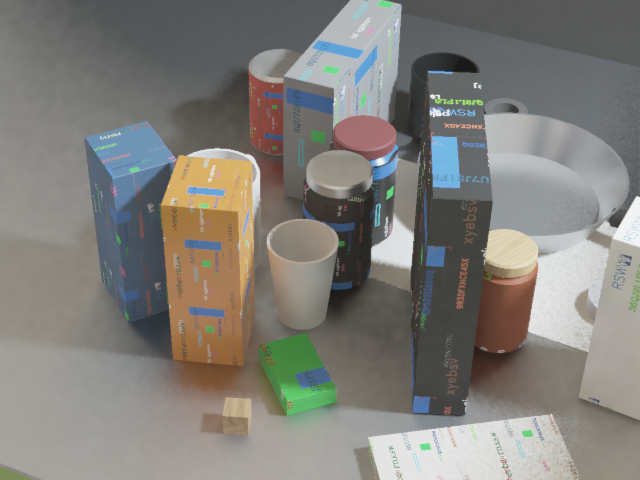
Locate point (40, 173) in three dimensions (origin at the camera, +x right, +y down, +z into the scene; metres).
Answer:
(-0.331, -0.079, 1.477)

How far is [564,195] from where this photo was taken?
145.1cm

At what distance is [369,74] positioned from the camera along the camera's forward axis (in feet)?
4.708

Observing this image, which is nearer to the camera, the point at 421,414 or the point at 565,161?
the point at 421,414

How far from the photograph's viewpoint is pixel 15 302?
1.299 meters

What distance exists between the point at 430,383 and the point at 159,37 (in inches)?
30.66

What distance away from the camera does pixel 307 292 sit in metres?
1.235

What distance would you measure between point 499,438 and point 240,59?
0.746m

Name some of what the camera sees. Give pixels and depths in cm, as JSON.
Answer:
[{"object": "pan", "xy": [552, 180], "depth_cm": 147.4}, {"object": "jar", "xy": [343, 210], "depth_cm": 124.7}]

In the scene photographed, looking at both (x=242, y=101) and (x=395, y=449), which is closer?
(x=395, y=449)

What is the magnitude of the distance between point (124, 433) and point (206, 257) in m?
0.182

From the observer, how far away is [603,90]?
5.386 ft

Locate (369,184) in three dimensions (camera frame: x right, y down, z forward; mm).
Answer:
(50, -56, 1252)

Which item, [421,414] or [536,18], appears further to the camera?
[536,18]

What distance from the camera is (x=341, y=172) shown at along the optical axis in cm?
125.3

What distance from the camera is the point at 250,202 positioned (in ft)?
3.882

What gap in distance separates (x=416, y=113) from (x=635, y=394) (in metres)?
0.503

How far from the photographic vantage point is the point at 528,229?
4.593 feet
